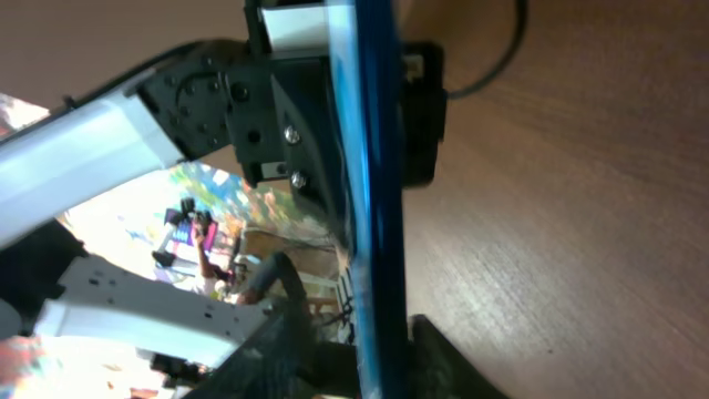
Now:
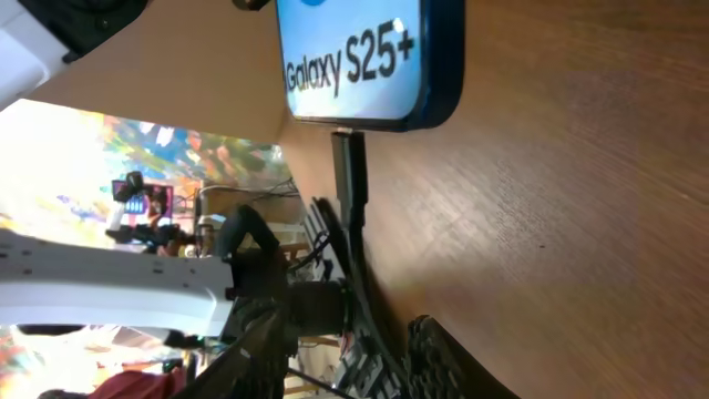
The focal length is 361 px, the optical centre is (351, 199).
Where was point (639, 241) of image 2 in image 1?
[635, 363]
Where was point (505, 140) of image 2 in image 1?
[528, 247]
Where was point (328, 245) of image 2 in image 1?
[356, 310]
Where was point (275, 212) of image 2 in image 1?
[308, 263]
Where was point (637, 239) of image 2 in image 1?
[633, 362]
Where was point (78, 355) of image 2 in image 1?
[94, 369]
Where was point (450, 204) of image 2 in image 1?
[473, 294]
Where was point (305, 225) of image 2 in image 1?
[337, 284]
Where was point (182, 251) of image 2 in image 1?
[214, 286]
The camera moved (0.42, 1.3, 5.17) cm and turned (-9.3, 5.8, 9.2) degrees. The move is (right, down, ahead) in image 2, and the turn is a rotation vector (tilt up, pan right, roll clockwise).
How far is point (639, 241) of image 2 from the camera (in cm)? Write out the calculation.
In image 1: (635, 363)
Lens distortion: small
With the camera's turn undone = (635, 363) rotated by (9.3, -5.8, -9.2) degrees = (584, 250)
Shift in x = 584 - 639 = -55 px
Pixels from centre = 584 - 351 = 233 px
Depth = (focal length * move right - pixels from centre * move ahead) / shift = (361 * 0.42 - 233 * 5.17) / (-55) = (151.62 - 1204.61) / (-55) = -1052.99 / (-55) = 19.1 cm
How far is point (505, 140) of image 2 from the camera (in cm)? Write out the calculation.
In image 1: (528, 247)
Lens distortion: small
With the camera's turn undone = (528, 247) rotated by (9.3, -5.8, -9.2) degrees = (485, 163)
Shift in y = 163 - 140 = 23 px
Pixels from centre = 163 - 199 = -36 px
Depth = (focal length * move down - pixels from centre * move ahead) / shift = (361 * 1.3 - (-36) * 5.17) / 23 = (469.3 - (-186.12)) / 23 = 655.42 / 23 = 28.5 cm
